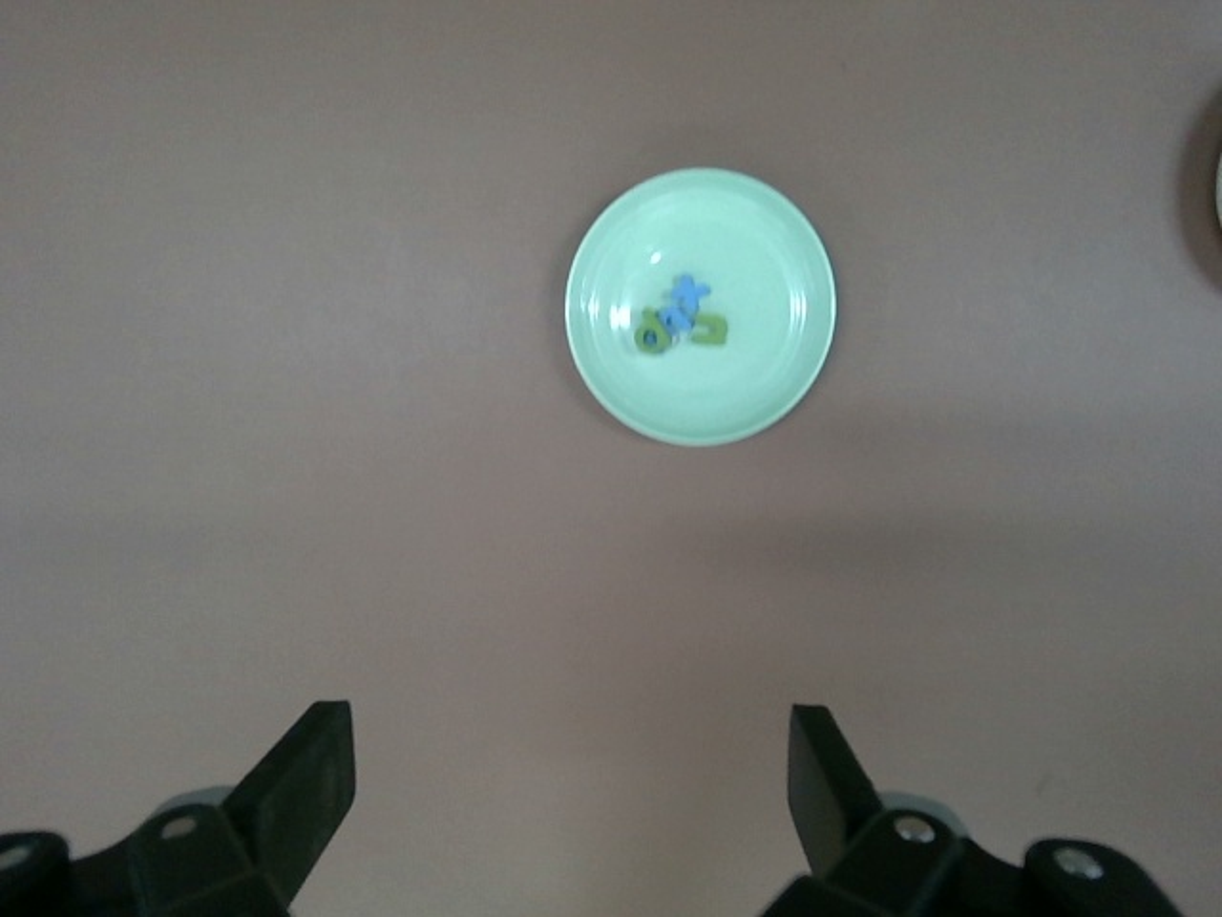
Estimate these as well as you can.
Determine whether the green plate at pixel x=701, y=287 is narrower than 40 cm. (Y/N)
Y.
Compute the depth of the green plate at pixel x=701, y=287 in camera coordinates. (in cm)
56.6
